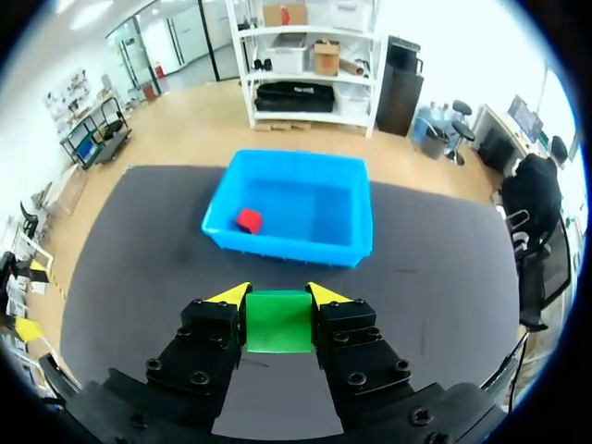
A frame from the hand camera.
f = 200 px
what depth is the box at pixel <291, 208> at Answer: It's roughly 34.3 centimetres from the lens.
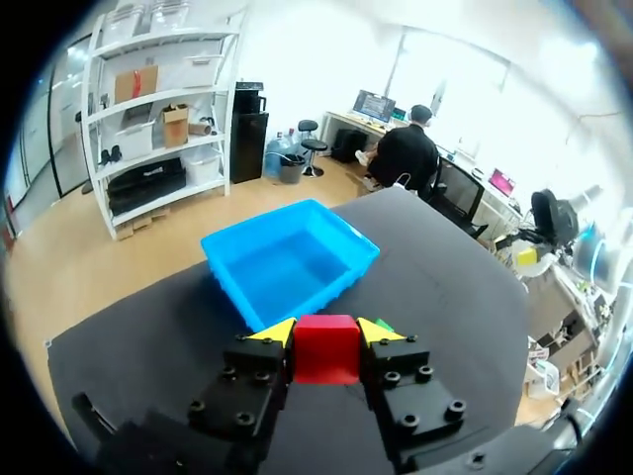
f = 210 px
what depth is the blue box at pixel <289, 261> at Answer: It's roughly 35.8 centimetres from the lens.
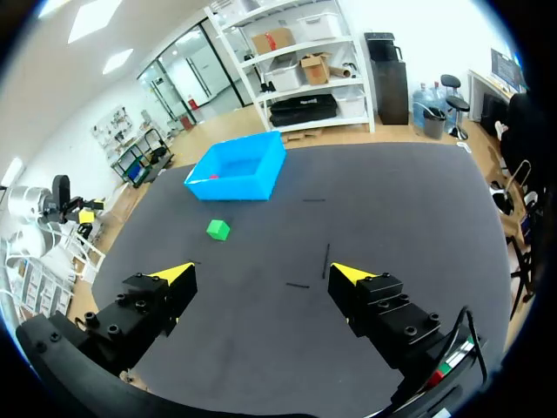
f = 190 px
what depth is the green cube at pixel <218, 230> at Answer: It's roughly 34.9 centimetres from the lens.
